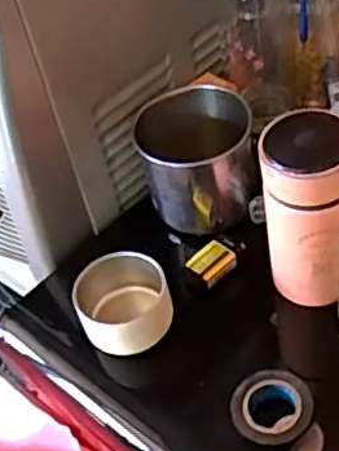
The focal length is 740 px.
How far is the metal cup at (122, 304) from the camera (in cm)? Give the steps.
Opposite edges: (122, 251), (122, 357)
True span ≈ 7.8 cm
Span in pixels = 357 - 251 = 106 px
Distance = focal length × true span / span in pixels = 740 × 7.8 / 106 = 54.5 cm
